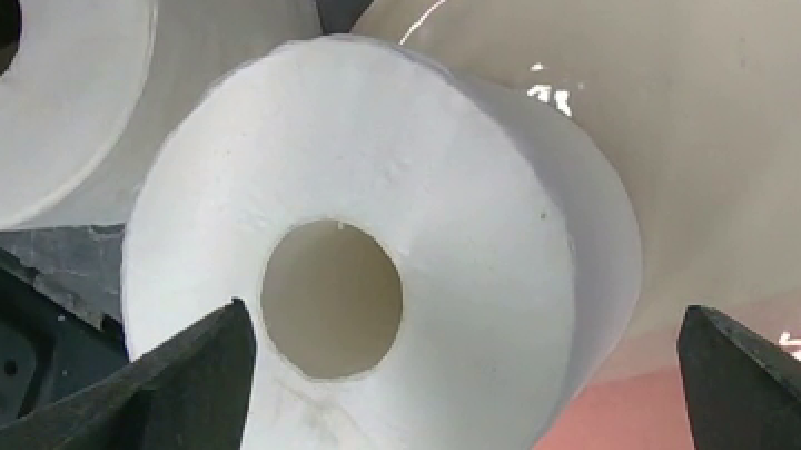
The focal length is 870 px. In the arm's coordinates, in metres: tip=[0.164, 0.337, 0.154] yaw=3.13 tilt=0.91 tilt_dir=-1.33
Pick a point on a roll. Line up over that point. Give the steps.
Roll: pixel (423, 237)
Where the gripper would land: (510, 309)
Offset right in the image ≈ -0.018 m
Offset up in the image ≈ 0.015 m
Image right, in the arm's axes = (cos(yaw), sin(yaw)) = (cos(3.13), sin(3.13)) = (-1.000, 0.012)
Image up, in the arm's axes = (-sin(yaw), cos(yaw)) = (-0.012, -1.000)
Move = offset right × image right + offset up × image up = -0.018 × (-1.000, 0.012) + 0.015 × (-0.012, -1.000) = (0.018, -0.015) m
New position = tip + move = (0.164, 0.337) + (0.018, -0.015) = (0.182, 0.322) m
Length of the move = √(0.018² + (-0.015)²) = 0.023 m
Lined up before the move (within 0.02 m)? 0.023 ≥ 0.02, so no
